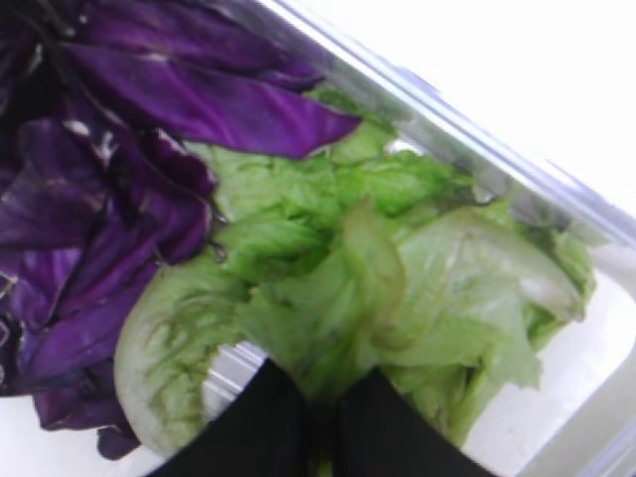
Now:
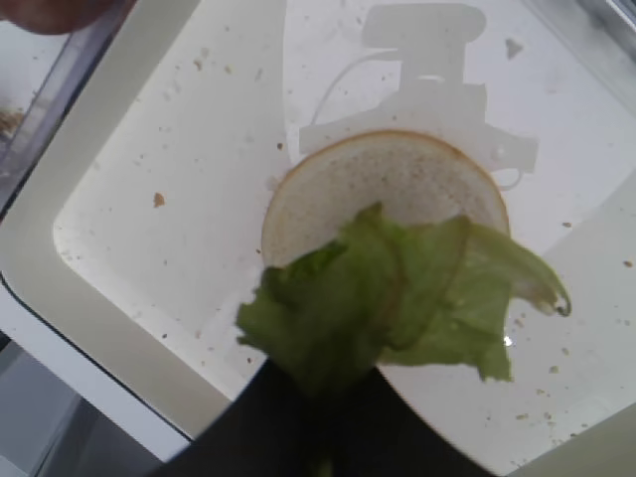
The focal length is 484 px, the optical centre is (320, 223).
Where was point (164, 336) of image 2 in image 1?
out of view
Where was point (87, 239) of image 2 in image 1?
out of view
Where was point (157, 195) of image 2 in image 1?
out of view
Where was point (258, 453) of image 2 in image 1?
on the gripper
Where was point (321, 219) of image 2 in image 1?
out of view
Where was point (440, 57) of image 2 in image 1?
out of view
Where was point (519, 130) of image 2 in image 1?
out of view
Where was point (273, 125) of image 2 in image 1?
out of view
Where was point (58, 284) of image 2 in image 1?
out of view
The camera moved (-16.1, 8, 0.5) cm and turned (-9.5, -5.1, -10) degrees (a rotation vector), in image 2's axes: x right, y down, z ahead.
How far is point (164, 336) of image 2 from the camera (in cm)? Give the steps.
Match in image 1: out of view, so can't triangulate
Depth by eye ≈ 23.8 cm
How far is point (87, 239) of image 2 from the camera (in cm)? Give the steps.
Match in image 1: out of view, so can't triangulate
Depth by eye ≈ 22.6 cm
